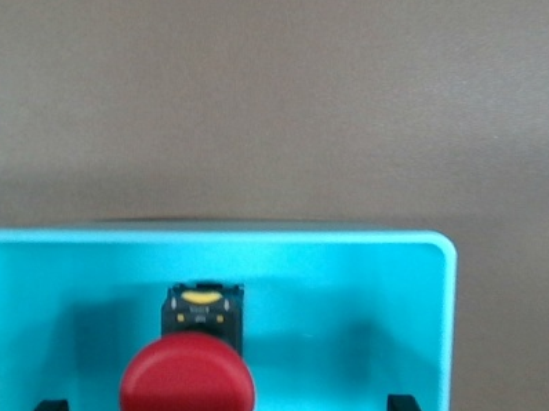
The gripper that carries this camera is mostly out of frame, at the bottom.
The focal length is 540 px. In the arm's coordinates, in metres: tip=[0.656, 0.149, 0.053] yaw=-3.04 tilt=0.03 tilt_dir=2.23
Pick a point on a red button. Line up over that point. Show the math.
Red button: at (188, 395)
Going straight down, the gripper lands at: (231, 409)
Error right in the image ≈ -0.010 m
Error up in the image ≈ 0.014 m
Image right, in the arm's axes = (cos(yaw), sin(yaw)) = (cos(-3.04), sin(-3.04)) = (-0.995, -0.101)
Image up, in the arm's axes = (-sin(yaw), cos(yaw)) = (0.101, -0.995)
Move = error right * image right + error up * image up = -0.010 * (-0.995, -0.101) + 0.014 * (0.101, -0.995) = (0.011, -0.013) m
Target = tip + move = (0.656, 0.149) + (0.011, -0.013) = (0.667, 0.136) m
Distance to move = sqrt(0.011^2 + (-0.013)^2) = 0.017 m
Lined up before moving (within 0.02 m)? 0.017 < 0.02, so yes
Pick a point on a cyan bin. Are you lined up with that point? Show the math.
Cyan bin: at (0, 312)
Going straight down, the gripper lands at: (231, 409)
Error right in the image ≈ -0.071 m
Error up in the image ≈ 0.030 m
Image right, in the arm's axes = (cos(yaw), sin(yaw)) = (cos(-3.04), sin(-3.04)) = (-0.995, -0.101)
Image up, in the arm's axes = (-sin(yaw), cos(yaw)) = (0.101, -0.995)
Move = error right * image right + error up * image up = -0.071 * (-0.995, -0.101) + 0.030 * (0.101, -0.995) = (0.074, -0.023) m
Target = tip + move = (0.656, 0.149) + (0.074, -0.023) = (0.730, 0.126) m
Distance to move = sqrt(0.074^2 + (-0.023)^2) = 0.077 m
Lined up (within 0.02 m)? 0.077 >= 0.02, so no
